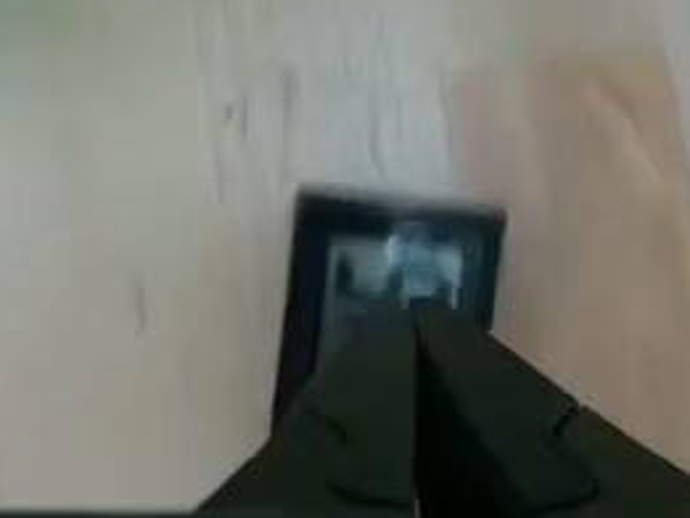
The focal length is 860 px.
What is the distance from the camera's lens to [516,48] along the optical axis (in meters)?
0.15

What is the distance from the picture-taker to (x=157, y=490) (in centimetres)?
14.4

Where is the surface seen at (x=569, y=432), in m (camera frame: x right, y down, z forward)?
(0.018, 0.014, 0.071)

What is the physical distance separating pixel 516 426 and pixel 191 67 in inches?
3.80

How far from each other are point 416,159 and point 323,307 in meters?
0.03

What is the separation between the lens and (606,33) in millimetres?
152

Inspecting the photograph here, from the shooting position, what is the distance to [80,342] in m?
0.14

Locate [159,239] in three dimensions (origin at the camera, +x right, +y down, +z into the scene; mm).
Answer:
(-31, -4, 145)

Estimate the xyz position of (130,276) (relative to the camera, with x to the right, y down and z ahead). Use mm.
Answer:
(-36, 3, 145)

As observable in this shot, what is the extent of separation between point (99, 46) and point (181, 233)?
36mm

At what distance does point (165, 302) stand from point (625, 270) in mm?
80

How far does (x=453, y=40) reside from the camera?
150mm

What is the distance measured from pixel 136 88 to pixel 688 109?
0.10m

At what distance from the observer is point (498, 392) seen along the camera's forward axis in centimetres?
7.9

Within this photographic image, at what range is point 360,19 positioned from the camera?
0.15 m

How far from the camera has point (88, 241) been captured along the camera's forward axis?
0.474 feet

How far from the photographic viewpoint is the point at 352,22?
149 millimetres
